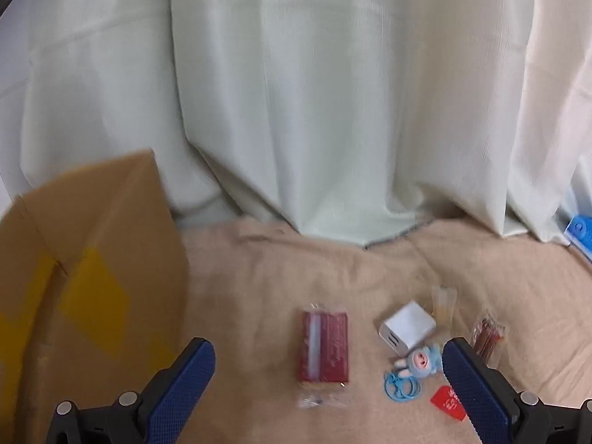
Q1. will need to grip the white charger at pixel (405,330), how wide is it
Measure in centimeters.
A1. 5.1cm

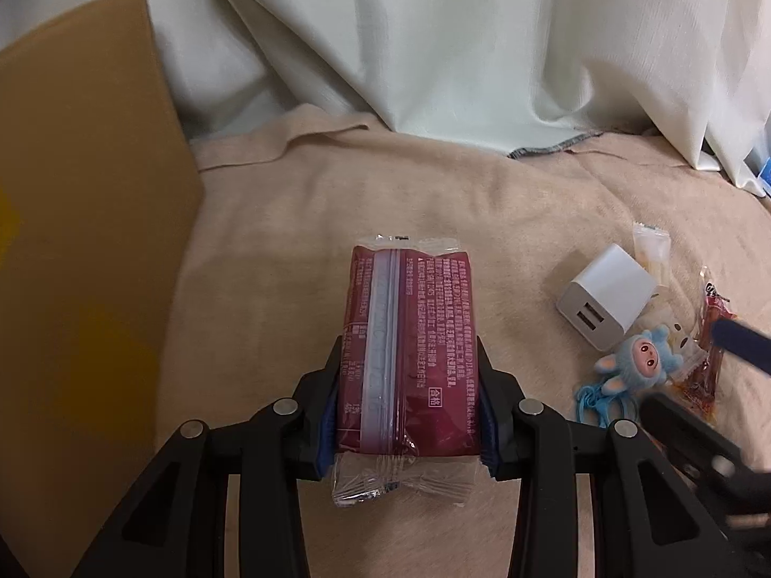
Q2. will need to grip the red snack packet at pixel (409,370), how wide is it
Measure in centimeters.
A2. 3.9cm

